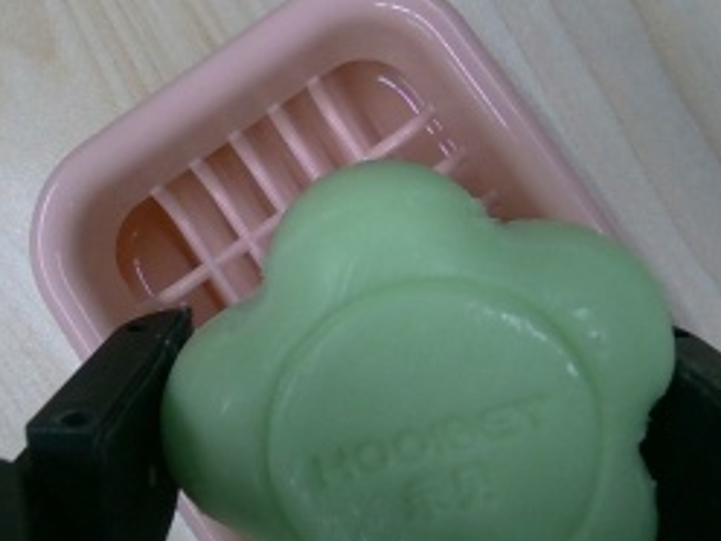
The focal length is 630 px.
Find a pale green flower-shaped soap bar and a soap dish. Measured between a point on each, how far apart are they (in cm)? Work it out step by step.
Pale green flower-shaped soap bar: pixel (408, 399), depth ≈ 6.1 cm
Soap dish: pixel (359, 77), depth ≈ 11.8 cm
Difference across the image ≈ 5.1 cm
Depth difference = 11.8 - 6.1 = 5.7 cm
Straight-line distance = √(difference across the image² + depth difference²) = √(5.1² + 5.7²) = 7.6 cm
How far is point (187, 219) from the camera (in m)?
0.12
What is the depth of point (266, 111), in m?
0.11
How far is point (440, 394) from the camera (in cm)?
6.1
